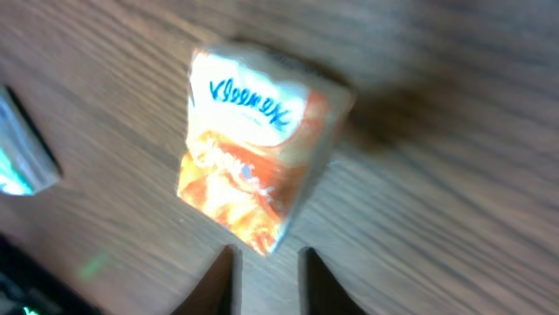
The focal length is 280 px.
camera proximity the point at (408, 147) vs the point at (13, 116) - The point at (408, 147).
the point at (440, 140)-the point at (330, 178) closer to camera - The point at (440, 140).
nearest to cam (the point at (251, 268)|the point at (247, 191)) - The point at (247, 191).
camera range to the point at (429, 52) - 8.7 centimeters.
